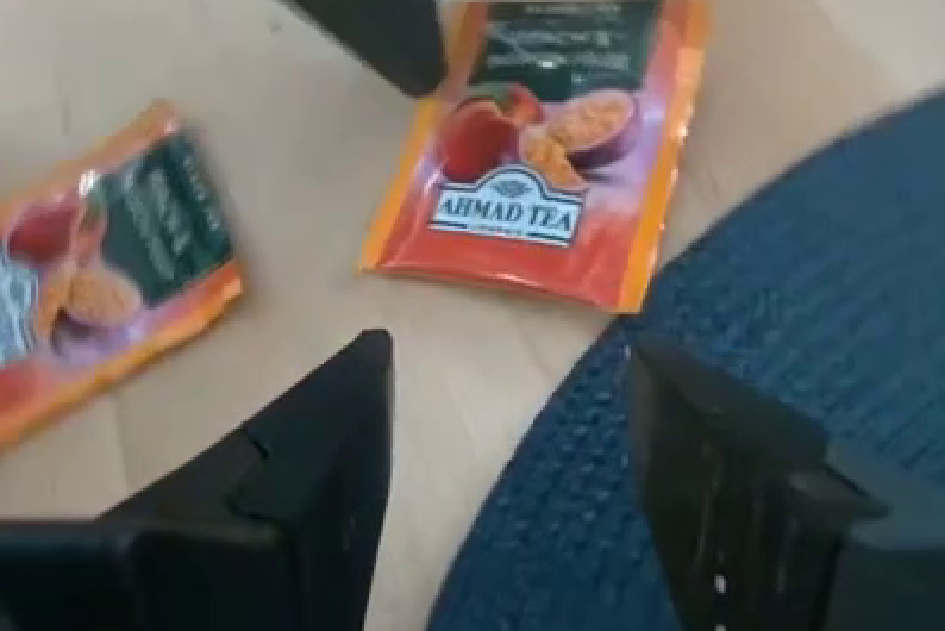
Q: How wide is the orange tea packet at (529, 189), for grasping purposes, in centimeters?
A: 6.1 cm wide.
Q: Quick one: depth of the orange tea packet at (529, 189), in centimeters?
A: Depth: 16.6 cm.
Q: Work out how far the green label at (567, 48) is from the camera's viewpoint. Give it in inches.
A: It's 7.0 in away.
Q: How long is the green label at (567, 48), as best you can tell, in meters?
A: I'd say 0.039 m.
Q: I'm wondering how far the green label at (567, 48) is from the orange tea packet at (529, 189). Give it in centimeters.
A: Approximately 3.8 cm.
